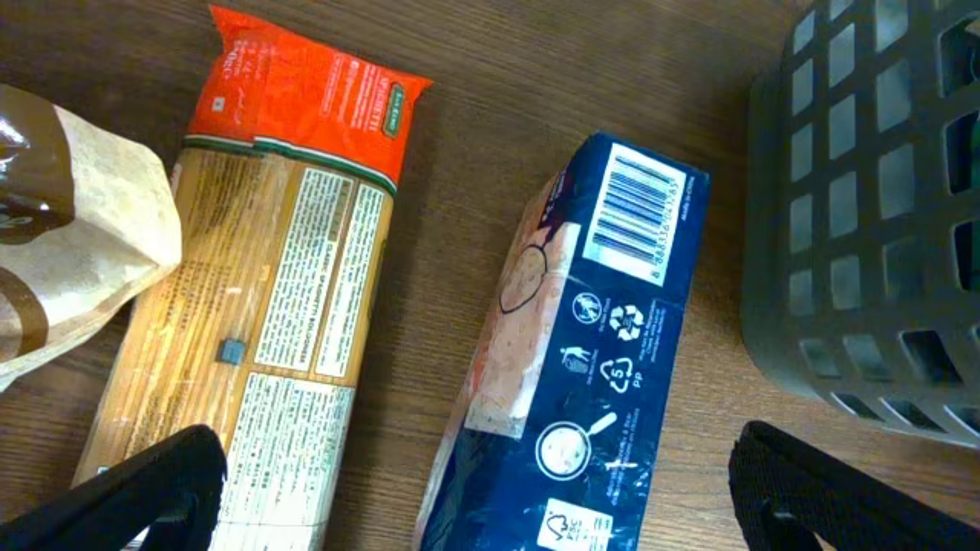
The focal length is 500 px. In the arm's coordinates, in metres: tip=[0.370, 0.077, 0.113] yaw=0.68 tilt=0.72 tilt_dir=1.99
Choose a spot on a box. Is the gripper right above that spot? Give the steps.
Box: at (597, 352)
Spot straight below the gripper: (425, 421)
Offset right in the image ≈ 0.047 m
Offset up in the image ≈ 0.023 m
Image right, in the arm's axes = (cos(yaw), sin(yaw)) = (cos(0.68), sin(0.68)) = (0.778, 0.629)
Image up, in the arm's axes = (-sin(yaw), cos(yaw)) = (-0.629, 0.778)
Move = offset right * image right + offset up * image up = 0.047 * (0.778, 0.629) + 0.023 * (-0.629, 0.778) = (0.022, 0.047) m
Target = tip + move = (0.370, 0.077) + (0.022, 0.047) = (0.392, 0.124) m
Length of the move = sqrt(0.022^2 + 0.047^2) = 0.052 m
Lined up (within 0.02 m)? 0.052 >= 0.02, so no
